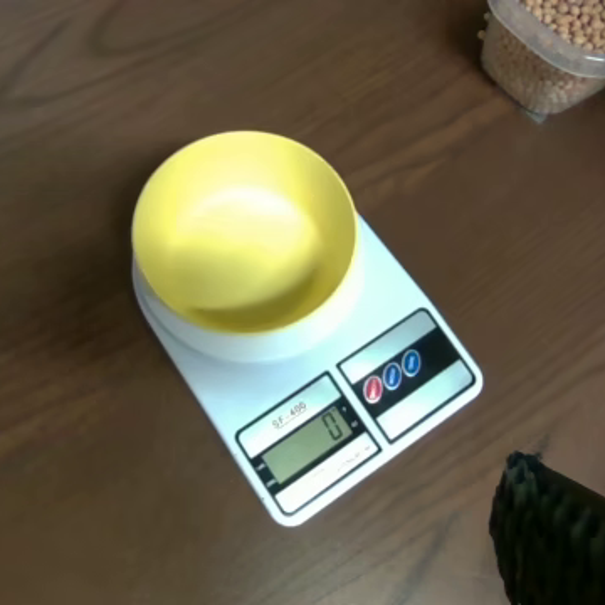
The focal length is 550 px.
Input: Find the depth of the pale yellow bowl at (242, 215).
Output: 13.2 inches.
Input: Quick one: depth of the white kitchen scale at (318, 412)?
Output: 12.6 inches.
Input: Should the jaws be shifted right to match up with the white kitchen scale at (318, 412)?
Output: Yes.
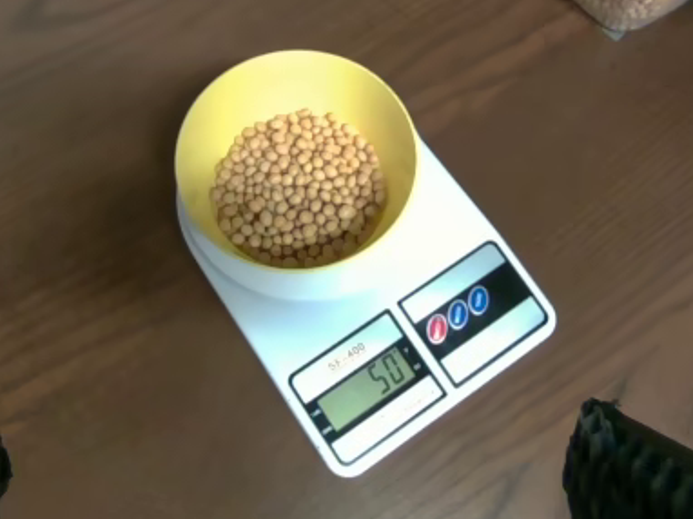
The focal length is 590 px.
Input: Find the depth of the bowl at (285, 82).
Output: 12.7 inches.
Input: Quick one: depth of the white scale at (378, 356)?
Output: 12.6 inches.
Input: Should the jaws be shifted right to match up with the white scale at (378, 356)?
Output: Yes.
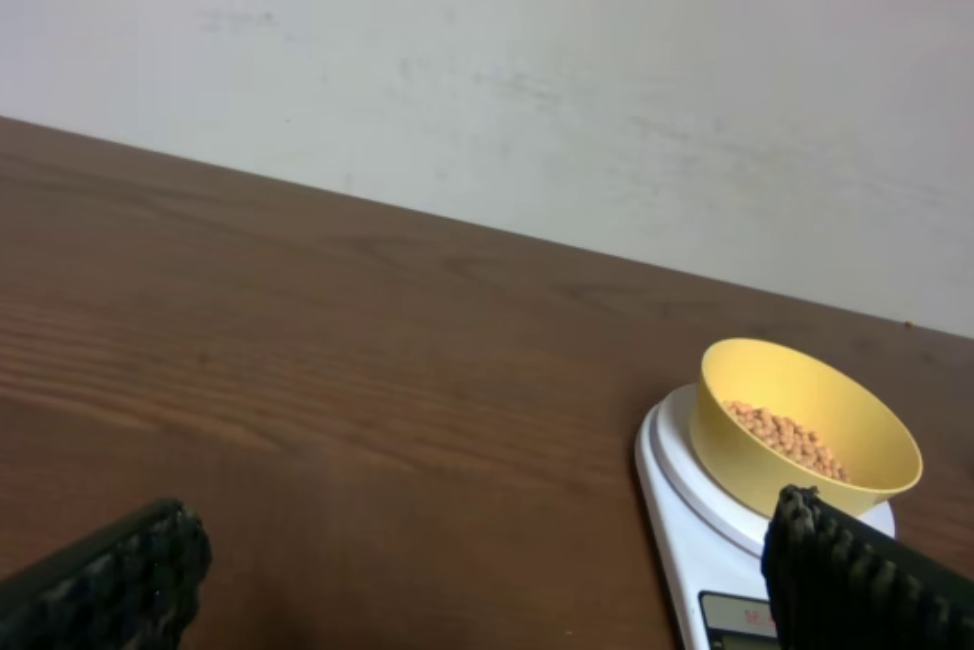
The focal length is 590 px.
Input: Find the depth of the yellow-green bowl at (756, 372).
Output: 14.6 inches.
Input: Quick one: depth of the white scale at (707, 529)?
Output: 11.9 inches.
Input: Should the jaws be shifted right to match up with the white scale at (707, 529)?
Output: Yes.
